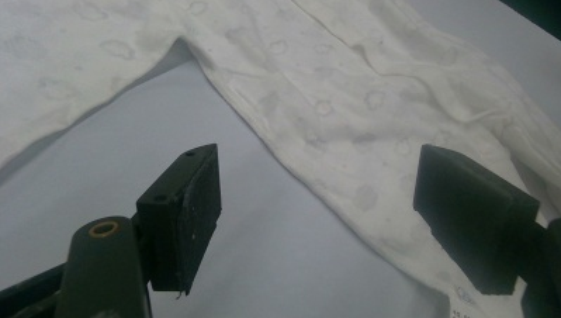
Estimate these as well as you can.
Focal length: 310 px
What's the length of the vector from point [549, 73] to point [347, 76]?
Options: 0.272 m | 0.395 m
0.272 m
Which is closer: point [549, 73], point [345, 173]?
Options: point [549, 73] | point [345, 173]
point [345, 173]
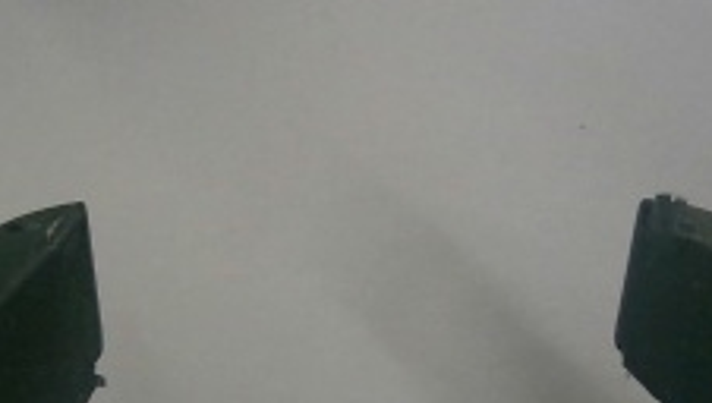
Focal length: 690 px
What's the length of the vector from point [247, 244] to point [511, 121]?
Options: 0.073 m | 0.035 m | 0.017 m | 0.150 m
0.073 m
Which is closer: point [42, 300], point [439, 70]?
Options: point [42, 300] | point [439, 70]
point [42, 300]
